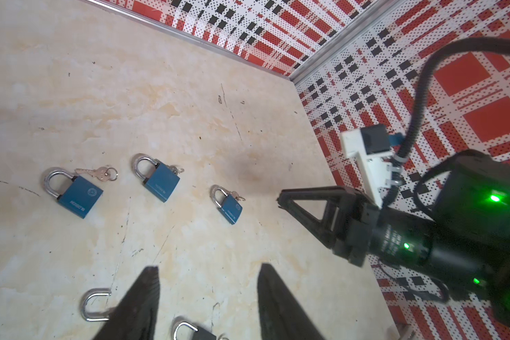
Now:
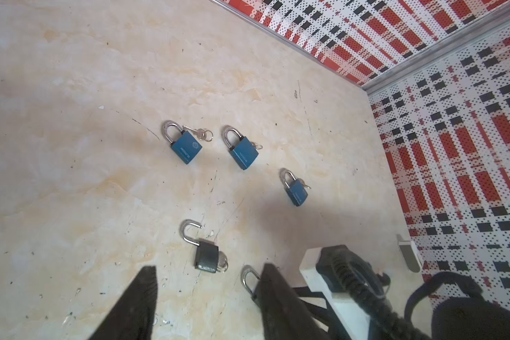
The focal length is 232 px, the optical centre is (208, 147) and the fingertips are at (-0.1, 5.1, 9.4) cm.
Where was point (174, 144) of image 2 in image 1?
[61, 198]
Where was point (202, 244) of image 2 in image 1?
[113, 316]
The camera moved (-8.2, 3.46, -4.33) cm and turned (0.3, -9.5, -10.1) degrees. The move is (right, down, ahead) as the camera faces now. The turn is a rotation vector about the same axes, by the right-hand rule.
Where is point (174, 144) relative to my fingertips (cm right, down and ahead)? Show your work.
Same point in image 1: (61, 198)
Lens distortion: small
Without the rotation = (61, 198) rotated by (-0.3, 9.5, 10.1) degrees = (104, 174)
Disparity in x = 104 - 174 = -70 px
Pixels from centre = 104 - 208 = -104 px
Depth = (focal length · move right - pixels from centre · move ahead) / disparity = (232 · (-8.2) - (-104) · (-4.33)) / (-70) = (-1902.4 - 450.32) / (-70) = -2352.72 / (-70) = 33.6 cm
Right of the camera = (x - centre x) · depth / focal length = (174 - 208) · 33.6 / 232 = -4.9 cm
Down from the camera = (y - centre y) · depth / focal length = (144 - 147) · 33.6 / 232 = -0.4 cm
Offset = (right, down, depth) - fingertips = (-4.9, -0.4, 33.6) - (-0.1, 5.1, 9.4) = (-4.8, -5.5, 24.2) cm
Would closing now pinch that exact spot? no
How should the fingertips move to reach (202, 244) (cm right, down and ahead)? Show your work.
Same point in image 1: (113, 316)
Lens distortion: small
Without the rotation = (113, 316) rotated by (-0.3, 9.5, 10.1) degrees = (129, 293)
Disparity in x = 129 - 202 = -73 px
Pixels from centre = 129 - 208 = -79 px
Depth = (focal length · move right - pixels from centre · move ahead) / disparity = (232 · (-8.2) - (-79) · (-4.33)) / (-73) = (-1902.4 - 342.07) / (-73) = -2244.47 / (-73) = 30.7 cm
Right of the camera ≈ -0.7 cm
Down from the camera ≈ 12.1 cm
Offset = (right, down, depth) - fingertips = (-0.7, 12.1, 30.7) - (-0.1, 5.1, 9.4) = (-0.6, 7.0, 21.3) cm
Would closing now pinch that exact spot? no
